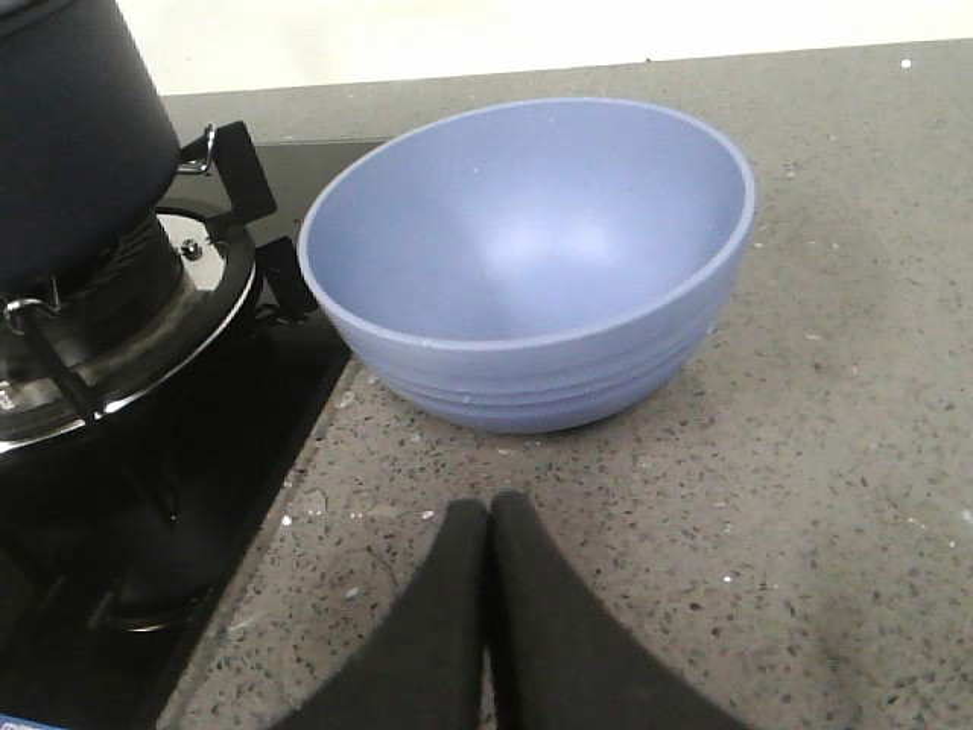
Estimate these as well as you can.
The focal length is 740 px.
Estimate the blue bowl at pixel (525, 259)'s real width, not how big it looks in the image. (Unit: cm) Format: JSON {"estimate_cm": 12.3}
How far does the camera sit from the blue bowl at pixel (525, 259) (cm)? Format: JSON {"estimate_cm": 31.5}
